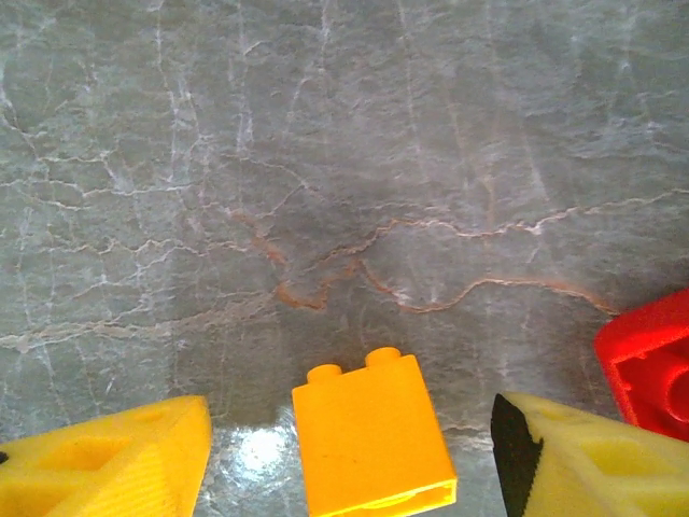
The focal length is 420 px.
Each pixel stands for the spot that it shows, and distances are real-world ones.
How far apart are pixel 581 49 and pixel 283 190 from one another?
0.282 feet

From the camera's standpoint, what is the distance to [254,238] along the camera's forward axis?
11.4 cm

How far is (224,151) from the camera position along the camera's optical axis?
0.112 metres

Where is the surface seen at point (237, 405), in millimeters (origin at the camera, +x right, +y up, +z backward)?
(-28, -40, -117)

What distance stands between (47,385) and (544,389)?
0.138 meters

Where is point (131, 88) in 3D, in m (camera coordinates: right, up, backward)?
(-0.055, 0.045, -0.112)

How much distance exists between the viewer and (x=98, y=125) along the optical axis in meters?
0.113

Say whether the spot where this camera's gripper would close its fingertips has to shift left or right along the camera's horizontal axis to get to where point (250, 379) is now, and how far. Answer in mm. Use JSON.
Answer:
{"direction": "left", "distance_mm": 26}

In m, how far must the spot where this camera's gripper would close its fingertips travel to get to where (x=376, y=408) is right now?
0.008

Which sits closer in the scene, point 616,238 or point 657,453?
point 657,453

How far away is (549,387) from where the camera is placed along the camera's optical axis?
11.4 centimetres

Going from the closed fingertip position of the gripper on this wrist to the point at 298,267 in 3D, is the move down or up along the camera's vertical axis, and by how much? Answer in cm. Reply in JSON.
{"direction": "up", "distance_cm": 3.3}

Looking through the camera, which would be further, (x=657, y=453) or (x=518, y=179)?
(x=518, y=179)

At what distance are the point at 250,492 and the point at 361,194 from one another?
0.291 feet

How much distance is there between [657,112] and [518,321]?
0.214 feet

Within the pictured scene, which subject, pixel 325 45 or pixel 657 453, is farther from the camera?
pixel 325 45

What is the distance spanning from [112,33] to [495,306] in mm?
125

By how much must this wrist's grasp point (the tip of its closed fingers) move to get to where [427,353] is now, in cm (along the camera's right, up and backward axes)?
(2.3, 0.9, -2.1)

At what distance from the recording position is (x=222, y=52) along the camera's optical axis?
11.1 centimetres

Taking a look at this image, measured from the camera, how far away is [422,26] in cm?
10.9

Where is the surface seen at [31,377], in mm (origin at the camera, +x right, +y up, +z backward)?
(-86, -33, -118)

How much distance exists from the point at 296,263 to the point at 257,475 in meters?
0.061

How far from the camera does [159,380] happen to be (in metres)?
0.117

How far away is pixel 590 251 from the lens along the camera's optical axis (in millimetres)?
112

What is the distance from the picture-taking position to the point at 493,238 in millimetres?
112
